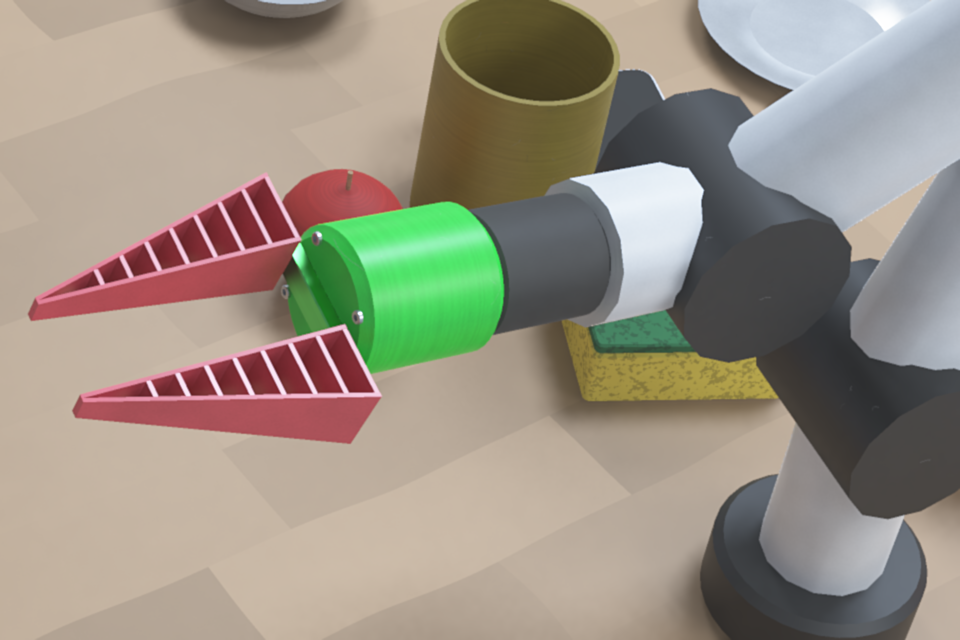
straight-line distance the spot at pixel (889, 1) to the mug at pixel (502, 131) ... 1.2 feet.
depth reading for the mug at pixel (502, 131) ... 4.1 feet.
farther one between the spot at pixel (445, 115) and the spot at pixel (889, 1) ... The spot at pixel (889, 1).
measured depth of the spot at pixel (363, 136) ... 4.5 feet.
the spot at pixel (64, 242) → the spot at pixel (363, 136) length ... 0.6 feet.
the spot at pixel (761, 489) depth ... 3.9 feet.
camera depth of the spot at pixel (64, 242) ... 4.2 feet.
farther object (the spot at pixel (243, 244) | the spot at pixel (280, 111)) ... The spot at pixel (280, 111).
